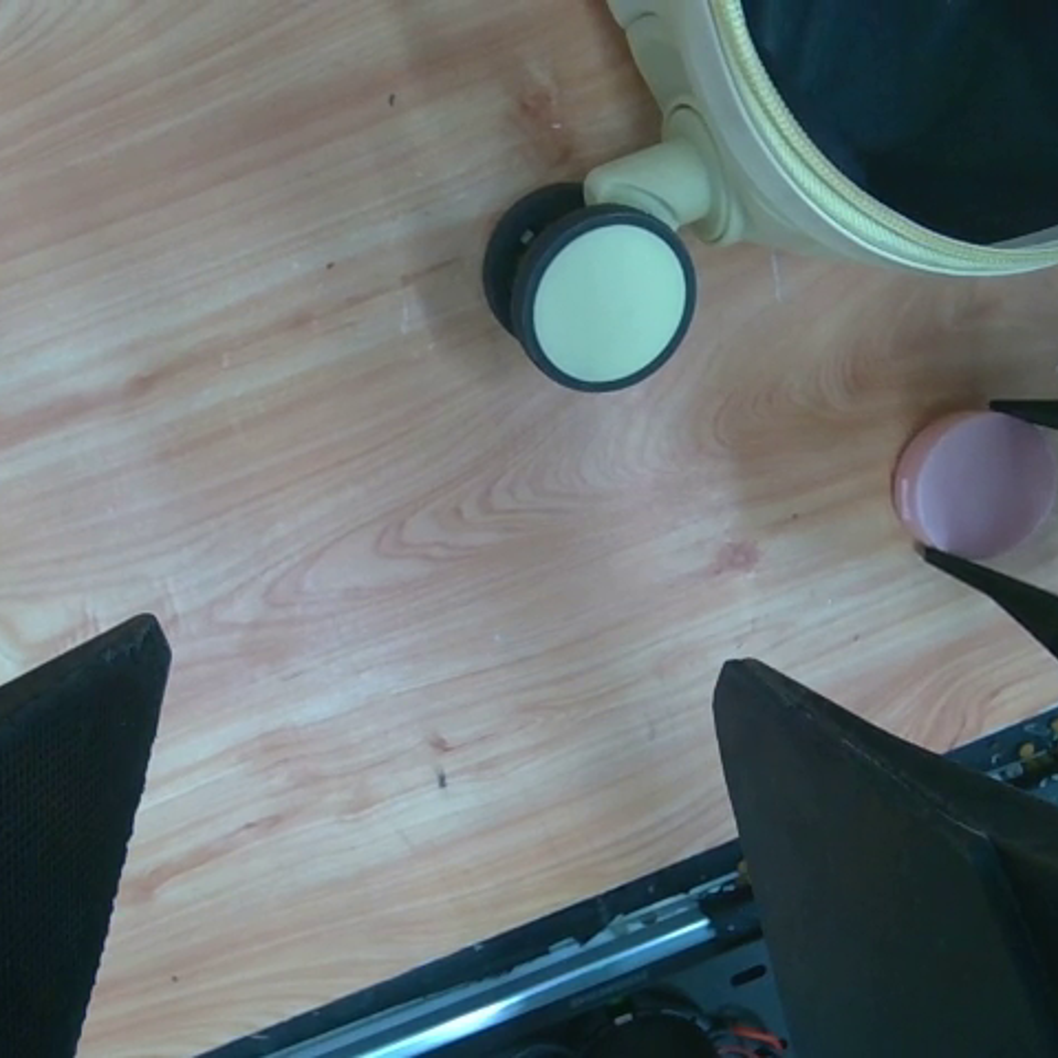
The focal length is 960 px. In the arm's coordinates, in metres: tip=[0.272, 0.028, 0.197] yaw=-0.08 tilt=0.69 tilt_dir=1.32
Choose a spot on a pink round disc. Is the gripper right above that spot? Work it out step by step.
Pink round disc: at (973, 479)
Spot straight below the gripper: (373, 488)
Offset right in the picture: about 0.218 m
Offset up in the picture: about 0.004 m
Picture right, in the arm's axes = (cos(yaw), sin(yaw)) = (cos(-0.08), sin(-0.08)) = (0.997, -0.080)
Picture up, in the arm's axes = (-sin(yaw), cos(yaw)) = (0.080, 0.997)
Move = offset right * picture right + offset up * picture up = 0.218 * (0.997, -0.080) + 0.004 * (0.080, 0.997) = (0.218, -0.013) m
Goal = tip + move = (0.272, 0.028) + (0.218, -0.013) = (0.490, 0.015) m
Distance to move = sqrt(0.218^2 + (-0.013)^2) = 0.218 m
Lined up (within 0.02 m)? 0.218 >= 0.02, so no
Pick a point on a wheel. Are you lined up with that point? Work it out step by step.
Wheel: at (591, 281)
Spot straight below the gripper: (373, 488)
Offset right in the picture: about 0.060 m
Offset up in the picture: about 0.068 m
Picture right, in the arm's axes = (cos(yaw), sin(yaw)) = (cos(-0.08), sin(-0.08)) = (0.997, -0.080)
Picture up, in the arm's axes = (-sin(yaw), cos(yaw)) = (0.080, 0.997)
Move = offset right * picture right + offset up * picture up = 0.060 * (0.997, -0.080) + 0.068 * (0.080, 0.997) = (0.065, 0.063) m
Goal = tip + move = (0.272, 0.028) + (0.065, 0.063) = (0.337, 0.091) m
Distance to move = sqrt(0.065^2 + 0.063^2) = 0.091 m
Lined up (within 0.02 m)? 0.091 >= 0.02, so no
